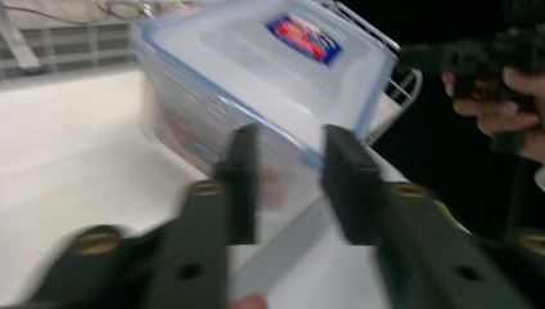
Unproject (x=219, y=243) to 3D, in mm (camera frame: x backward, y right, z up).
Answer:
(-57, -11, -18)

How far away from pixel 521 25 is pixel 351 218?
0.995 feet

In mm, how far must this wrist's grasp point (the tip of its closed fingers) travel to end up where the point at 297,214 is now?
321

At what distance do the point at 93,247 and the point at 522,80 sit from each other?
30.8cm

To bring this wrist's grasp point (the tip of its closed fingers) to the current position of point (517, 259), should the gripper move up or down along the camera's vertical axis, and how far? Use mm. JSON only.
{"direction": "down", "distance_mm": 20}

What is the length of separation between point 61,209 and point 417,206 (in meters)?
0.357

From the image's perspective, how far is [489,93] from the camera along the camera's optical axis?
274 mm

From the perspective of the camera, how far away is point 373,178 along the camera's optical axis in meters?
0.082

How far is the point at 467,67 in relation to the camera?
22.0cm

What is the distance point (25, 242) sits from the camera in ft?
0.893

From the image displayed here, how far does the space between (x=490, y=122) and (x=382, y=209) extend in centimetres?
27.4

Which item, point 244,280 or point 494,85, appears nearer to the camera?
point 494,85

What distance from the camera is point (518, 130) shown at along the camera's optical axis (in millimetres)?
263

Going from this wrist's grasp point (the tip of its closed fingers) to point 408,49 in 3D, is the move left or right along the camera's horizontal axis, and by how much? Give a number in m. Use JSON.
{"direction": "right", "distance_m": 0.124}

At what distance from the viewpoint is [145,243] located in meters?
0.067

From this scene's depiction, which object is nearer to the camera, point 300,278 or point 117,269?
point 117,269

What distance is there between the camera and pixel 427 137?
2.887 feet

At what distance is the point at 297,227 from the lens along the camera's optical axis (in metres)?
0.421

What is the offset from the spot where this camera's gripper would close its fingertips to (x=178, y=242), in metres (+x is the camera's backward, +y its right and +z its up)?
(0.053, -0.030, -0.016)

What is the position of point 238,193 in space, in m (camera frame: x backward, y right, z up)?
(-0.085, -0.010, -0.012)

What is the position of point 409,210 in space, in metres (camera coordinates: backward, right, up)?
(-0.069, 0.034, -0.014)

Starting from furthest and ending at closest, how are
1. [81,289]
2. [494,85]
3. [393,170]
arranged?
[393,170], [494,85], [81,289]

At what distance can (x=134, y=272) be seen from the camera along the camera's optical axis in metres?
0.063

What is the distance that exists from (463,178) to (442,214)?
1.007m

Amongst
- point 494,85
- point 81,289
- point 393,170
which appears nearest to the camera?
point 81,289

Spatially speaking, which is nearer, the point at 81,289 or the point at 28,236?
the point at 81,289

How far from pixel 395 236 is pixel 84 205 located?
1.137 ft
